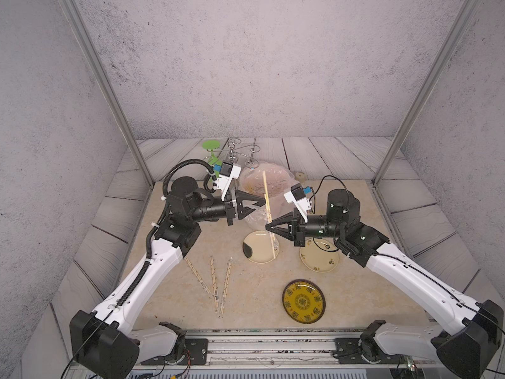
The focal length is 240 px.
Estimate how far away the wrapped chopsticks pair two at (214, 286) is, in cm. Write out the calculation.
True span ≈ 22.2 cm
Edge pixels: (211, 256), (218, 315)
Span in the image = √((218 − 211)² + (315 − 256)²) = 59 px
Distance = focal length × true span ÷ span in the image = 240 × 22.2 ÷ 59 = 90.3 cm
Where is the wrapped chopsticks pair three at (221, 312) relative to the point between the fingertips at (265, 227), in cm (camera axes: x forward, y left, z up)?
18.8, 14.1, -31.5
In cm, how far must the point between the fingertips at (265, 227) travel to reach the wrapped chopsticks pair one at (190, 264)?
45.0
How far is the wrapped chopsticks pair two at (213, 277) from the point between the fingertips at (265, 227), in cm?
39.5
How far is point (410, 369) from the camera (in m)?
0.71
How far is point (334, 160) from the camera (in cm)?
118.0
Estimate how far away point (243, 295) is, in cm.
86.5
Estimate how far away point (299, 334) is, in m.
0.81
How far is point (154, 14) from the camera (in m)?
0.74
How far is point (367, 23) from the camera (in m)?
0.76
